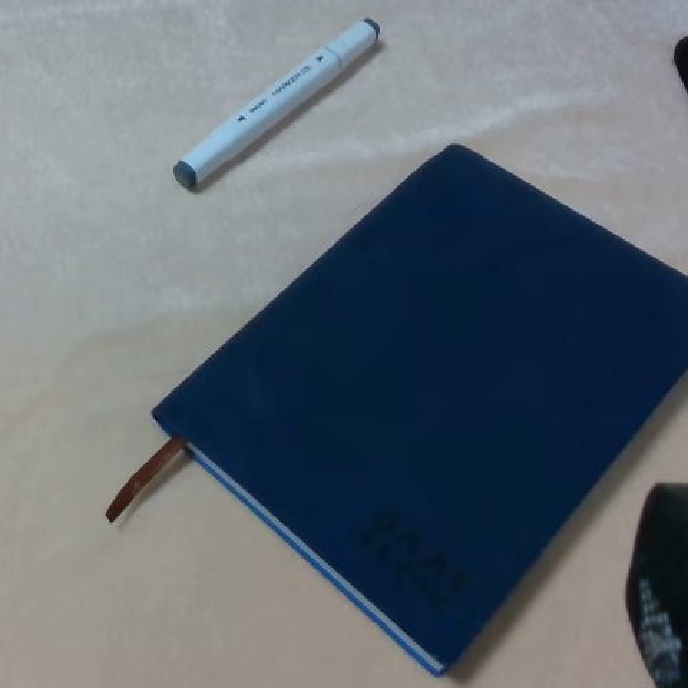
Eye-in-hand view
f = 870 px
Operator: What's the distance between the gripper's fingertips and the white pen at (274,101)?
Robot: roughly 363 mm
Operator: how far sideways is the navy notebook at (436,410) from the tool tip
Robot: 80 mm right, roughly.
Operator: Is the gripper going to be short of the navy notebook at (436,410) even after moving 160 mm in the direction it points? True or false?
Robot: true
